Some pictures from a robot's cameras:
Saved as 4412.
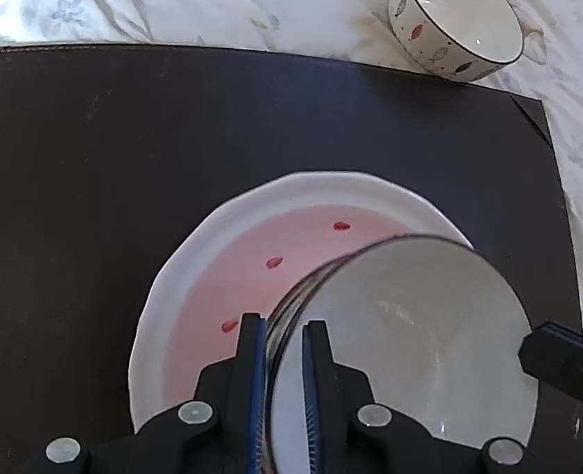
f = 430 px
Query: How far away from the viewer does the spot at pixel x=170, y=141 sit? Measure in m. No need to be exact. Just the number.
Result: 0.23
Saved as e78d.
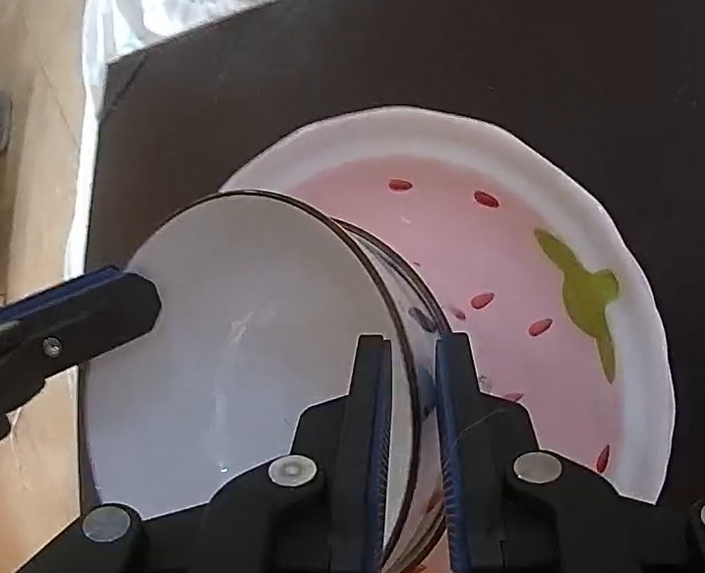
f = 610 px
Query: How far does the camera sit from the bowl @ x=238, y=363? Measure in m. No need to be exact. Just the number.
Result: 0.17
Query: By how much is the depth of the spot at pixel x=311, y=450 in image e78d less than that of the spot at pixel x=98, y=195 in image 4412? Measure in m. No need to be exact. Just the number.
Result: 0.11
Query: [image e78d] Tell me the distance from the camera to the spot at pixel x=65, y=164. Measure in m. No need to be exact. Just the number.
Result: 1.24
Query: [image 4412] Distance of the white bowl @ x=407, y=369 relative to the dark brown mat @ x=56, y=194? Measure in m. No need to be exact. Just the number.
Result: 0.19
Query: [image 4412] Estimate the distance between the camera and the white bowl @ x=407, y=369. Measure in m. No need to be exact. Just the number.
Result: 0.15
